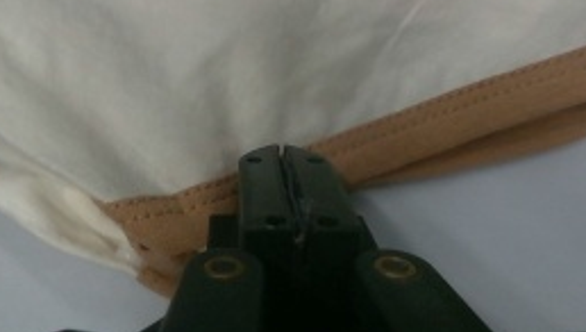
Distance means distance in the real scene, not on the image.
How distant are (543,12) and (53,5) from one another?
0.100 meters

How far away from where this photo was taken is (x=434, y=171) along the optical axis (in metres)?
0.109

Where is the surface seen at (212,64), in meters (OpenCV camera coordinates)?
(-0.016, -0.020, 0.096)

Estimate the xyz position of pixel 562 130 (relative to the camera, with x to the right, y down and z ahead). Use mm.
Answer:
(63, -8, 125)

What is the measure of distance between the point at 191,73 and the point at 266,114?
0.055 ft

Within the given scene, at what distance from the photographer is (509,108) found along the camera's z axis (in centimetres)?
9.8

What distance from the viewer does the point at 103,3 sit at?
94 mm

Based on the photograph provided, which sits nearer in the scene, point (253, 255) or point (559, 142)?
point (253, 255)

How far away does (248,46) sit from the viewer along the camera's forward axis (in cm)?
9.9

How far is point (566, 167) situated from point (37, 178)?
0.115 metres

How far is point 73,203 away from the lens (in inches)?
3.41

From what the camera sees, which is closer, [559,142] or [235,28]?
[235,28]

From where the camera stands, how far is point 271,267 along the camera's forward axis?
0.077 meters

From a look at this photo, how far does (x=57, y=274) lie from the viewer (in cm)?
10.6

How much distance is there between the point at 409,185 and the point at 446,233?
0.060 ft

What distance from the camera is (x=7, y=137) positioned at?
0.080 metres

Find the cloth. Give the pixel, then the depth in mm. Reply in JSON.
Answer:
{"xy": [319, 17], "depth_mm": 108}

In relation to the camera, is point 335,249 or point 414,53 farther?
point 414,53
